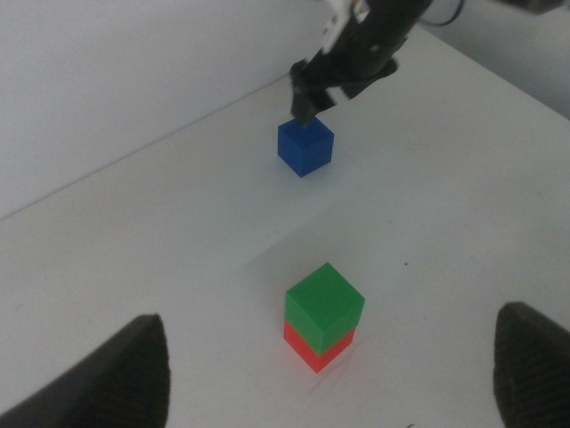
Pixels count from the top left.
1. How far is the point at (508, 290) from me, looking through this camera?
The point at (508, 290) sits about 23.2 inches away.
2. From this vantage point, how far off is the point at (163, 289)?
Close to 24.0 inches.
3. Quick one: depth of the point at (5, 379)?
The camera is 21.7 inches from the point at (5, 379).
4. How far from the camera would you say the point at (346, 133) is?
It's 29.9 inches away.
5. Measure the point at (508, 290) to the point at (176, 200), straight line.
I'd say 16.2 inches.
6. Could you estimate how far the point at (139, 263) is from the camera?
The point at (139, 263) sits about 24.9 inches away.
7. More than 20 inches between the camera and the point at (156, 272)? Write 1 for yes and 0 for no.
1
